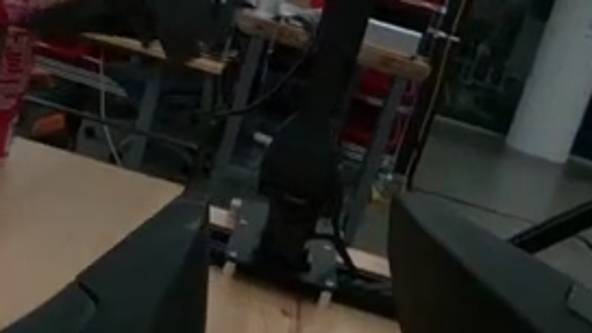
Along the camera's viewing axis, the spot at 571,231 is seventy-four centimetres out.
The depth at the spot at 506,20 is four hundred eighty-two centimetres.
The spot at 445,310 appears at a camera distance of nine centimetres.
The camera is separated from the spot at 497,257 by eight centimetres.
The depth at the spot at 11,203 is forty-three centimetres.
The estimated depth of the spot at 260,205 from the camera is eighty-seven centimetres.
From the viewpoint of this photo, the spot at 512,133 is five hundred one centimetres away.
